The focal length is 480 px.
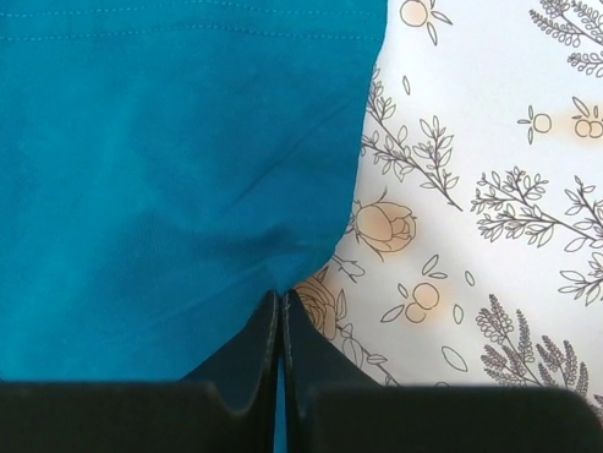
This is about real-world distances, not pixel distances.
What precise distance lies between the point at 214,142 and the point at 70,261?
5.9cm

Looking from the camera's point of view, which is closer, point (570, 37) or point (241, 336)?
point (241, 336)

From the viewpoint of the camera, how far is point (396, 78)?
14.9cm

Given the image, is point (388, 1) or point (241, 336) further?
point (388, 1)

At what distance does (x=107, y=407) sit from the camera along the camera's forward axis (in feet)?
0.105

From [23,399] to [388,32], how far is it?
0.144m

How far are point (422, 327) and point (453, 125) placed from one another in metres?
0.064

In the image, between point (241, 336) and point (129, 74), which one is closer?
point (241, 336)

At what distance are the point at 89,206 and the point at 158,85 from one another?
4.3 centimetres

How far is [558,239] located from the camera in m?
0.154

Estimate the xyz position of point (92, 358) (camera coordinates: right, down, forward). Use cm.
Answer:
(-6.8, 4.2, 15.1)

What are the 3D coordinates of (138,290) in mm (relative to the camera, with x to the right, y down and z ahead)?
(-51, 20, 149)

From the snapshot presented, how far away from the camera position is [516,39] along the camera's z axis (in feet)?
0.488

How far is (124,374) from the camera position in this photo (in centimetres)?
15.2

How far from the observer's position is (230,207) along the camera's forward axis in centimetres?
14.7

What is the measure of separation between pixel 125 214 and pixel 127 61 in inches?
1.84

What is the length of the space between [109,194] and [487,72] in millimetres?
122

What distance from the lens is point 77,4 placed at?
5.73 inches

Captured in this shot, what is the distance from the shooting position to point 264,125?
0.148m

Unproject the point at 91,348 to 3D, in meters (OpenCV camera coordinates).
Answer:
(-0.068, 0.039, 0.151)

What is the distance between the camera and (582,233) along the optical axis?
153mm
